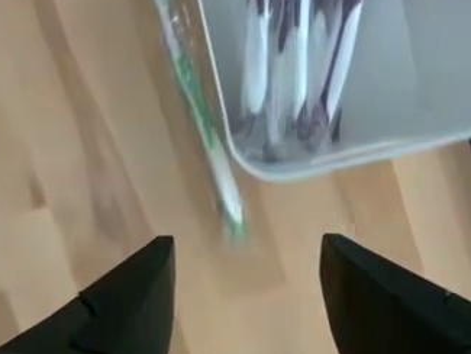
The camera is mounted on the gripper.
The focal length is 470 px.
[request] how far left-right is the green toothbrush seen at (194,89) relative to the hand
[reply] 2.3 cm left
